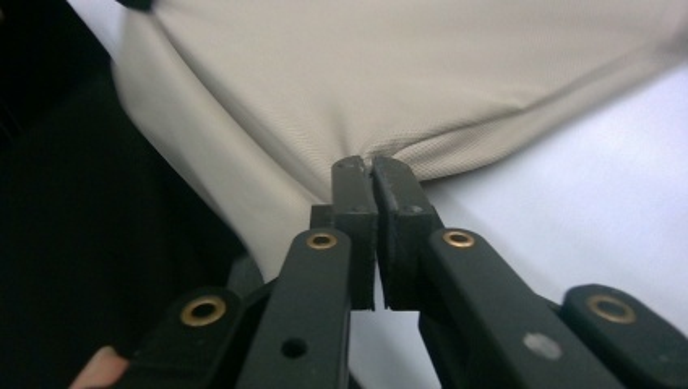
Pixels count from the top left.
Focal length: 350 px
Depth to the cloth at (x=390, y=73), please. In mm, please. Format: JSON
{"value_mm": 158}
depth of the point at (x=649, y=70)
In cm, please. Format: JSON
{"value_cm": 14.0}
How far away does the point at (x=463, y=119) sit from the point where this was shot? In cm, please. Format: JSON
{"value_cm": 13.0}
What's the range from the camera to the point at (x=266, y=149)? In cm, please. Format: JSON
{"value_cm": 14.0}
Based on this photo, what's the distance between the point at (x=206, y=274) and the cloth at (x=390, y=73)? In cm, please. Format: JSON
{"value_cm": 11.9}
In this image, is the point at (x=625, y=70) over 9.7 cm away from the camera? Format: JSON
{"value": true}
